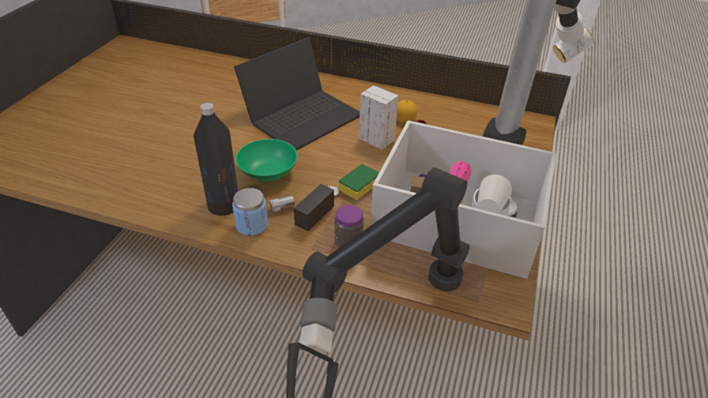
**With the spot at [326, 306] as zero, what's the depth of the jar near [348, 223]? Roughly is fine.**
1 ft

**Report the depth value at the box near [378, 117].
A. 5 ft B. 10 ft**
A. 5 ft

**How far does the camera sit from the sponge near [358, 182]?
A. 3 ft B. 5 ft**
B. 5 ft

